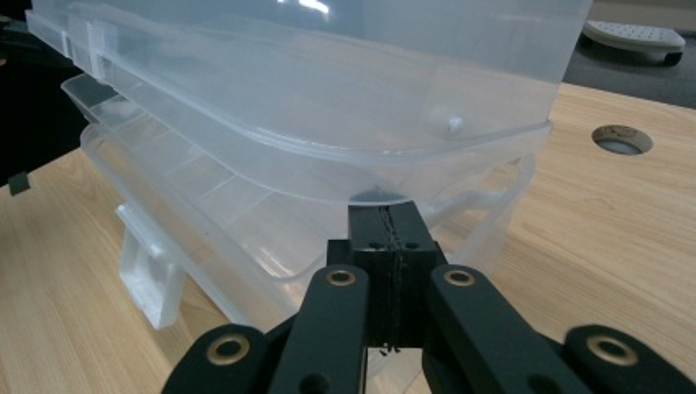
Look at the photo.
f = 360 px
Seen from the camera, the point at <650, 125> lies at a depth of 36 cm.
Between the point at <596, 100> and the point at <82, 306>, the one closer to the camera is the point at <82, 306>.
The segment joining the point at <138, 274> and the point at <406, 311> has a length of 22 cm.
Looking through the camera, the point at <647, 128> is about 36 cm away.
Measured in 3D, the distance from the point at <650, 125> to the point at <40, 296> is 60 cm.
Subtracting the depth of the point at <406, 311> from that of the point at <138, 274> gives 15 cm.
